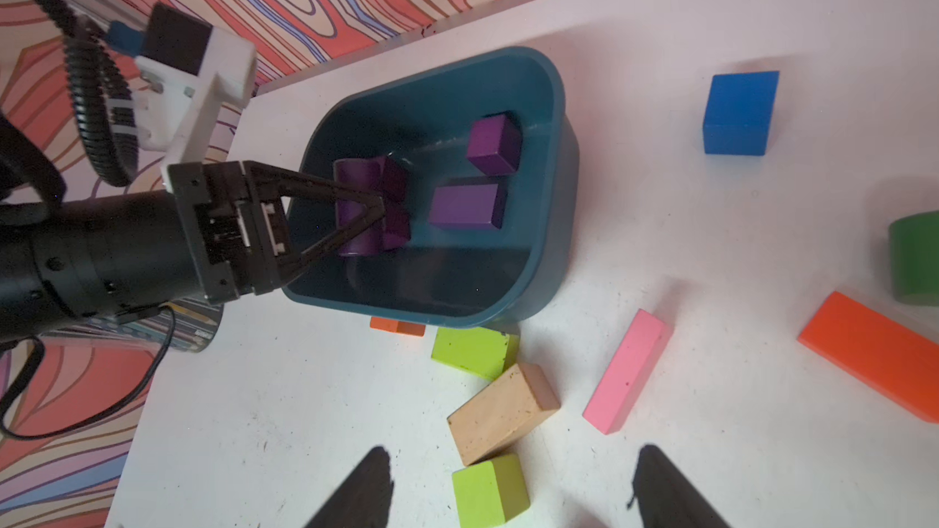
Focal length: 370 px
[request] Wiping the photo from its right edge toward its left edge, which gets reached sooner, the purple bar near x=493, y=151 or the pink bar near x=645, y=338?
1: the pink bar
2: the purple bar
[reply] 1
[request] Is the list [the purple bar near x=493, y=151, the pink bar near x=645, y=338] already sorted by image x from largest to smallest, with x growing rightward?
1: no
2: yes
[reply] 1
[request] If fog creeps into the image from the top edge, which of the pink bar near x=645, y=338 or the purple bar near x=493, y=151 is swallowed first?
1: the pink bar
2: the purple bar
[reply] 2
